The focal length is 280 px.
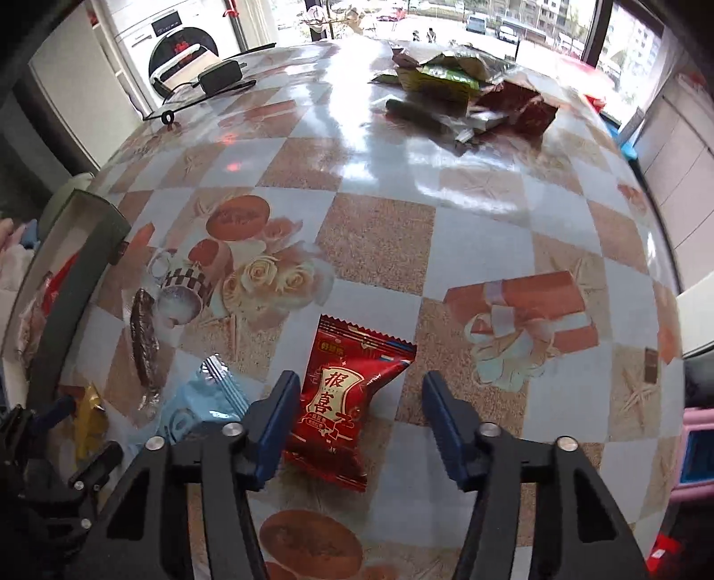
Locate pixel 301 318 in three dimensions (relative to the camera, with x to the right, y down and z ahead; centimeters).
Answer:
(-3.0, 0.7, 14.0)

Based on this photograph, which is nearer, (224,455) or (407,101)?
(224,455)

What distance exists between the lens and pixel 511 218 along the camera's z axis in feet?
0.508

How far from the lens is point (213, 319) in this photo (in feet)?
0.472

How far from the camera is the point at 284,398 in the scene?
0.092 metres

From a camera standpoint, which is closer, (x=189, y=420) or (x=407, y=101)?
(x=189, y=420)

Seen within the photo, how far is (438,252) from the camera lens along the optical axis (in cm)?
14.8

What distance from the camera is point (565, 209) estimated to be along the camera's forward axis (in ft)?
0.513

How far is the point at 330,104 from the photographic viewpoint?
0.726 feet

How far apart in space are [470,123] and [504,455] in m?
0.234

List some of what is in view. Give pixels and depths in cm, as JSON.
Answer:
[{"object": "red snack packet", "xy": [348, 402], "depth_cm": 10.0}, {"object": "checkered tablecloth", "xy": [379, 232], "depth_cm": 15.6}]

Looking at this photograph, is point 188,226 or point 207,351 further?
point 188,226

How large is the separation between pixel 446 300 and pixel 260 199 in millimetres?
140

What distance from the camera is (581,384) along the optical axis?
0.113 meters

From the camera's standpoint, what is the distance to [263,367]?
0.433 ft

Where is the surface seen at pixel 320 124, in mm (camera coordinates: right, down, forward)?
(-35, -161, 207)

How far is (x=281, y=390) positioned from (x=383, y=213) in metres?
0.118

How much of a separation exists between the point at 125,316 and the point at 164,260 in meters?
0.054
